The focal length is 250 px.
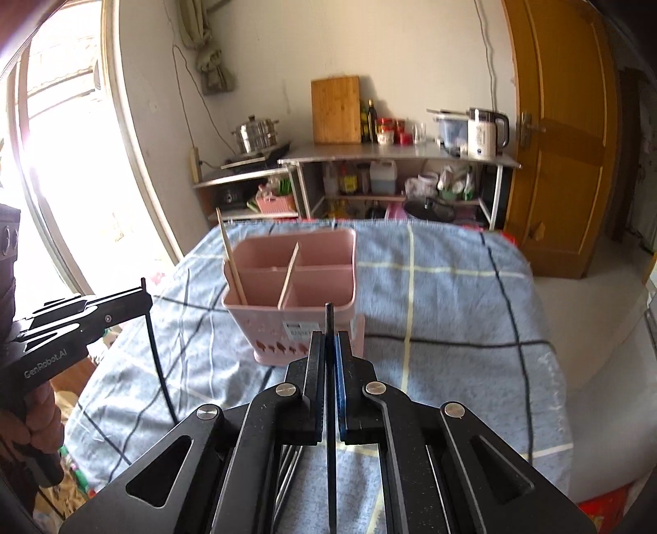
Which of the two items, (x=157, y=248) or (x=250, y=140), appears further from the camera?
(x=157, y=248)

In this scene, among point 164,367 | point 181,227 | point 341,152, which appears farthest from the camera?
point 181,227

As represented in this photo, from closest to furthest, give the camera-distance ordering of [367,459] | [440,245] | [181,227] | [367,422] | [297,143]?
[367,422], [367,459], [440,245], [181,227], [297,143]

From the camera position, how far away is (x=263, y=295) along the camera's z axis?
29.3 centimetres

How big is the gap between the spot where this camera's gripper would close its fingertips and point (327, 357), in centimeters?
1.4

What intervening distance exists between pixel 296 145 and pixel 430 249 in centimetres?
139.3

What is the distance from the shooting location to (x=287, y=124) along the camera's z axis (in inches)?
57.73

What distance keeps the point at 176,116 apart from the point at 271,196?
33.00 inches

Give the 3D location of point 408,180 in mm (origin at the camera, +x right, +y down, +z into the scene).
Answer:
(490, -568, 1383)

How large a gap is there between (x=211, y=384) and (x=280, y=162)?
1151 mm

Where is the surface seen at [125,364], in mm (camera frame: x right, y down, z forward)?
(-367, 162, 332)

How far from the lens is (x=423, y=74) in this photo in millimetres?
1034

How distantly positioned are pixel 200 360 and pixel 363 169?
1.409 metres

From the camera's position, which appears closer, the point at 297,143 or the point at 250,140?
the point at 250,140

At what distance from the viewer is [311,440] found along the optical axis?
66 mm

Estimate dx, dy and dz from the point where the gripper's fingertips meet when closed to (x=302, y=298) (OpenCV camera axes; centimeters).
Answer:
(-2.8, -1.2, 15.7)

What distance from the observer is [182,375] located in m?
0.312

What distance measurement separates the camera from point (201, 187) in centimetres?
143.4

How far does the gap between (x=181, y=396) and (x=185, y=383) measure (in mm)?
22

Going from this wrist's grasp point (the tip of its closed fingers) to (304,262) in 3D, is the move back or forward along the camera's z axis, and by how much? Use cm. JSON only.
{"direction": "forward", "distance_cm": 18.4}

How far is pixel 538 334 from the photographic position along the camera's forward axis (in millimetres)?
259

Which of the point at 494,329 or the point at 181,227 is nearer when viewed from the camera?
the point at 494,329

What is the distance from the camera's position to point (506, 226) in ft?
3.714

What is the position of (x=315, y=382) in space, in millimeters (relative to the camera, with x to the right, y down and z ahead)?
(-4, 38, 84)

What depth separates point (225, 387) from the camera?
0.959 ft

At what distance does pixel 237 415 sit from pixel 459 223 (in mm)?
1358

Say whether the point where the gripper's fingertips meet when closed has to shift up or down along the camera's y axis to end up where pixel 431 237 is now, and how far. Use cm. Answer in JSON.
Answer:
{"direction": "up", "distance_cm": 11.6}
